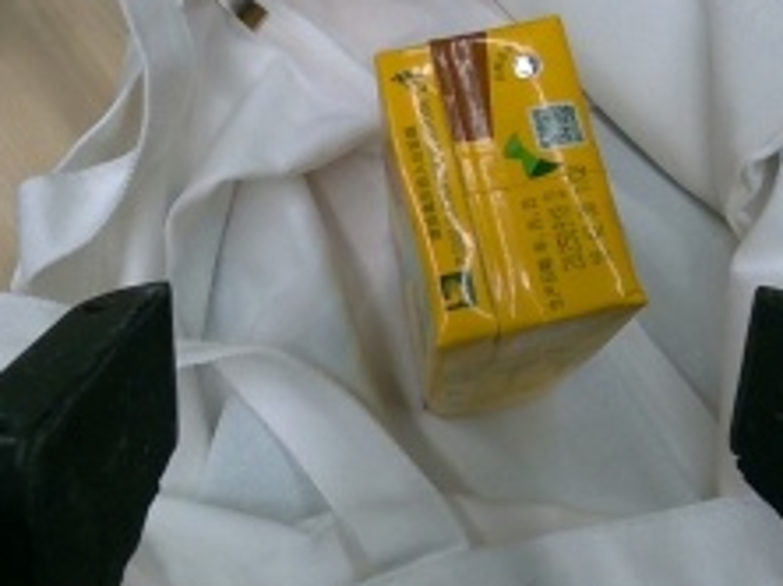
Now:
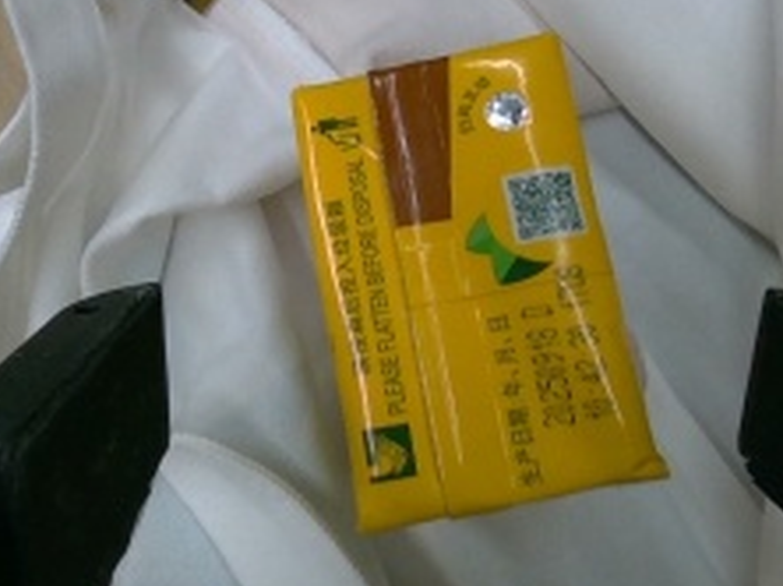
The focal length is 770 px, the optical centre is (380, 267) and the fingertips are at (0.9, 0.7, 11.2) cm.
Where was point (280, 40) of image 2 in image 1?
[320, 48]
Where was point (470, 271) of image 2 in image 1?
[507, 170]
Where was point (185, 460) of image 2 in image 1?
[260, 372]
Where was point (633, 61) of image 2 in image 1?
[601, 65]
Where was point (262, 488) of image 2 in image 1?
[323, 392]
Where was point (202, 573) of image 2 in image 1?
[270, 469]
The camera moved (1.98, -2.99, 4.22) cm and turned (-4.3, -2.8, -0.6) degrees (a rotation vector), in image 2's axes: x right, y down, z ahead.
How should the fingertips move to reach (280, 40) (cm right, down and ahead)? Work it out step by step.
Match in image 1: (320, 48)
Lens distortion: small
Without the rotation = (320, 48) rotated by (4.3, 2.8, 0.6) degrees = (359, -16)
Parallax in x = 359 − 280 = 79 px
Pixels from centre = 359 − 380 = -21 px
Depth = (focal length × move right − pixels from centre × move ahead) / parallax = (770 × 1.98 − (-21) × 4.22) / 79 = (1524.6 − (-88.62)) / 79 = 1613.22 / 79 = 20.4 cm
Right of the camera = (x − centre x) × depth / focal length = (280 − 380) × 20.4 / 770 = -2.6 cm
Down from the camera = (y − centre y) × depth / focal length = (40 − 267) × 20.4 / 770 = -6.0 cm
Offset = (right, down, depth) − fingertips = (-2.6, -6.0, 20.4) − (0.9, 0.7, 11.2) = (-3.5, -6.7, 9.2) cm
If I closed now, would that point be between the fingertips? no
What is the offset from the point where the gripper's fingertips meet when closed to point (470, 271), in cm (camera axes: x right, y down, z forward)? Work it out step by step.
Match in image 1: (507, 170)
Lens distortion: small
Without the rotation = (507, 170) rotated by (4.3, 2.8, 0.6) degrees = (549, 111)
Parallax in y = 111 − 271 = -160 px
Pixels from centre = 111 − 267 = -156 px
Depth = (focal length × move down − pixels from centre × move ahead) / parallax = (770 × (-2.99) − (-156) × 4.22) / (-160) = (-2302.3 − (-658.32)) / (-160) = -1643.98 / (-160) = 10.3 cm
Right of the camera = (x − centre x) × depth / focal length = (470 − 380) × 10.3 / 770 = 1.2 cm
Down from the camera = (y − centre y) × depth / focal length = (271 − 267) × 10.3 / 770 = 0.1 cm
Offset = (right, down, depth) − fingertips = (1.2, 0.1, 10.3) − (0.9, 0.7, 11.2) = (0.3, -0.6, -0.9) cm
If I closed now, would that point be between the fingertips? yes
